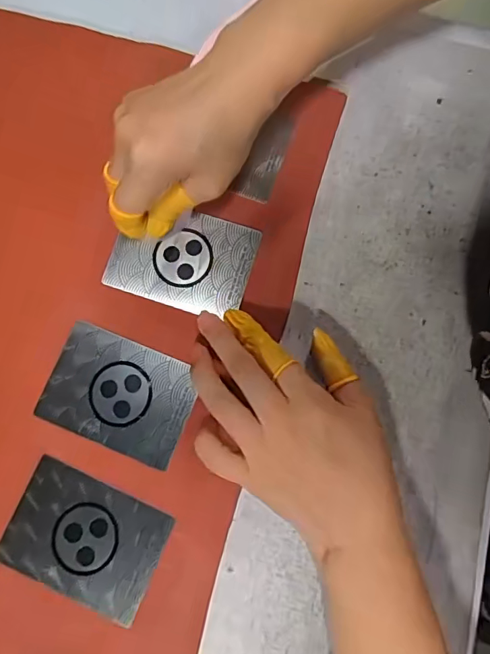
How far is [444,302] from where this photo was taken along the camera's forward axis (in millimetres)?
300

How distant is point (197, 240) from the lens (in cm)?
29.3

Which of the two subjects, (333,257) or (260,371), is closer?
(260,371)

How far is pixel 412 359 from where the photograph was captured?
0.978ft

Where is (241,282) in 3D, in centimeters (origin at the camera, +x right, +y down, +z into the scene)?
(-0.3, -3.2, 29.2)

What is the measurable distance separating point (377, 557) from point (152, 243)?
0.699 ft

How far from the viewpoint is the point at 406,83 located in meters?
0.31

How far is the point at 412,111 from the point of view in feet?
1.00

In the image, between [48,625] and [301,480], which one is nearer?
[301,480]

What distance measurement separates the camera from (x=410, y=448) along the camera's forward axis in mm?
297

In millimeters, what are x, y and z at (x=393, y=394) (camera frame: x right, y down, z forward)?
(92, 38, 299)

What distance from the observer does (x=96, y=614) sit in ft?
0.92

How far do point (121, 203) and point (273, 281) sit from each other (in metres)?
0.10

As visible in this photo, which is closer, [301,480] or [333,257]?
[301,480]

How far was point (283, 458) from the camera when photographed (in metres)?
0.25

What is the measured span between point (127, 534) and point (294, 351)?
0.14 metres

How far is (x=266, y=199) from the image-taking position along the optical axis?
0.29 m

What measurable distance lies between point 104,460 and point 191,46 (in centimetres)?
28.9

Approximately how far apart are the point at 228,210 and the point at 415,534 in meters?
0.22

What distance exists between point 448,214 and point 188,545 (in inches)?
10.22

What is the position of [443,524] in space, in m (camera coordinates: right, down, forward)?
(0.117, 0.112, 0.294)
